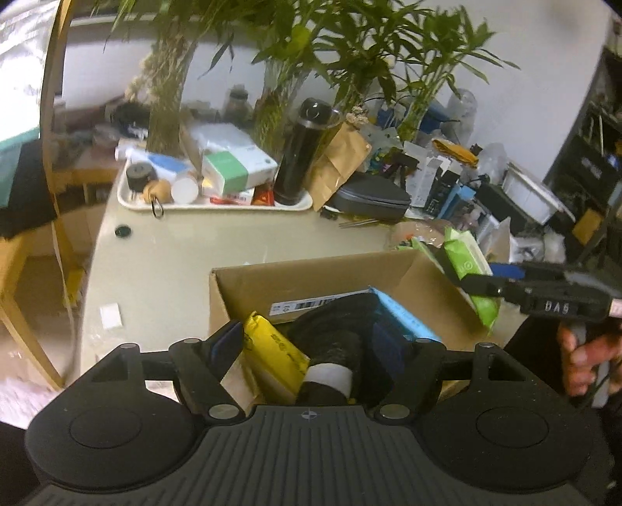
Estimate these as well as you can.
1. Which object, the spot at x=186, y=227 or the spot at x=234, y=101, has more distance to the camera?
The spot at x=234, y=101.
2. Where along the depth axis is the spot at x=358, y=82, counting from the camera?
652 mm.
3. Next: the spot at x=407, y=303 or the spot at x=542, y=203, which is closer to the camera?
The spot at x=407, y=303.
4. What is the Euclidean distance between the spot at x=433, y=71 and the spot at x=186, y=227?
816 mm.
